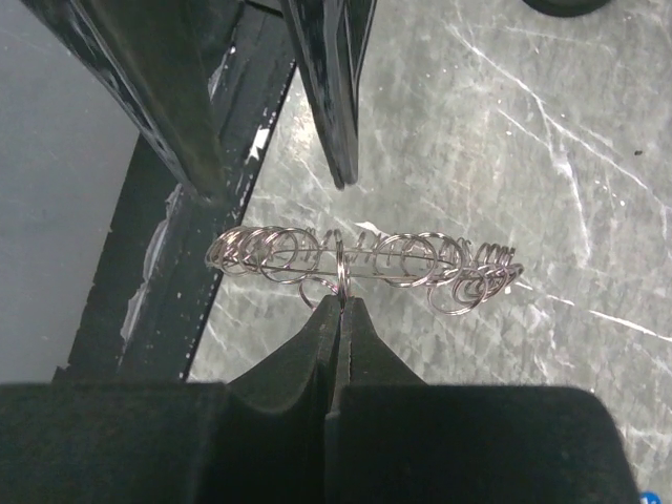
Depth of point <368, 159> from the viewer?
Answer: I'd estimate 16.6 inches.
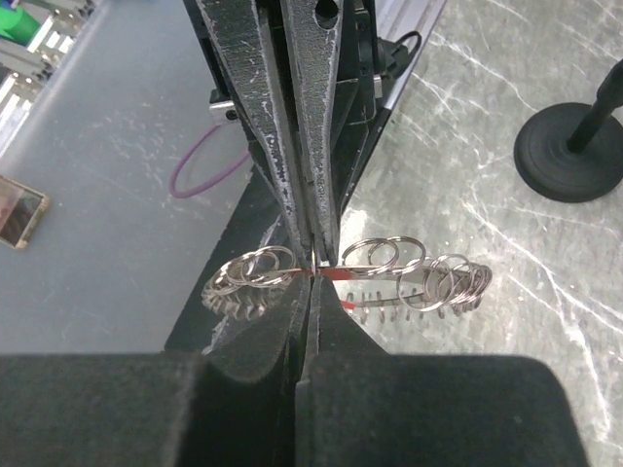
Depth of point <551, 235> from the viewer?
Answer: I'd estimate 16.5 inches.
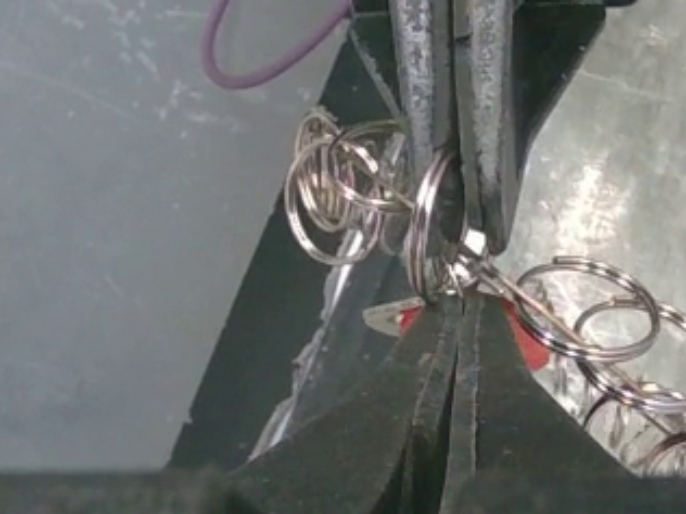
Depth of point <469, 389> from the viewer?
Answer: I'd estimate 4.0 inches.
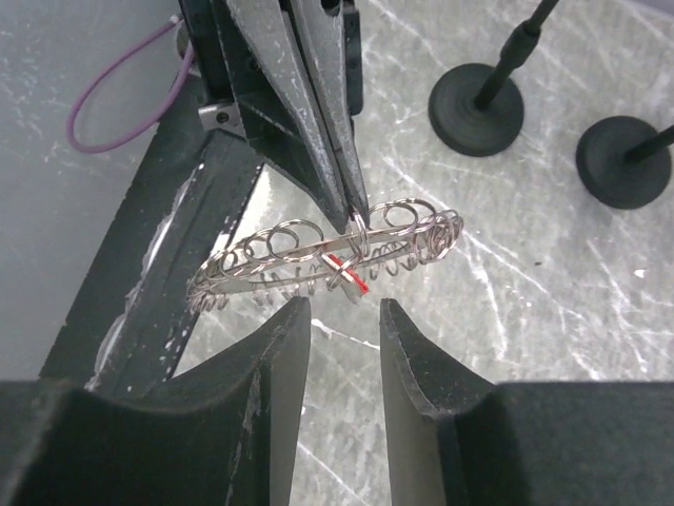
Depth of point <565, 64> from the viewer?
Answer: I'd estimate 21.0 inches.
